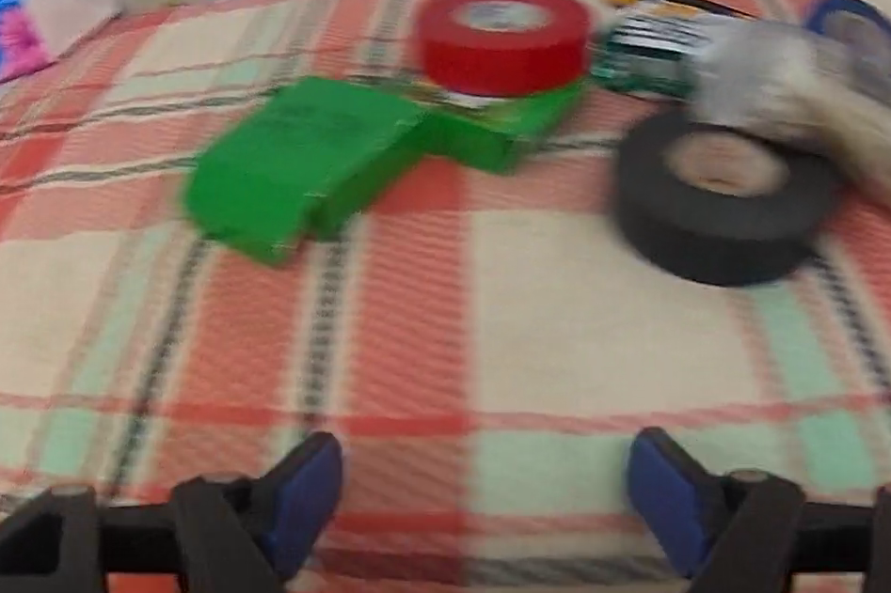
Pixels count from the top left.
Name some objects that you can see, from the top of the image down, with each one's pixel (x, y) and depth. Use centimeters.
- green box: [496, 137], 24.0 cm
- green box: [319, 151], 22.6 cm
- black tape roll: [707, 204], 20.1 cm

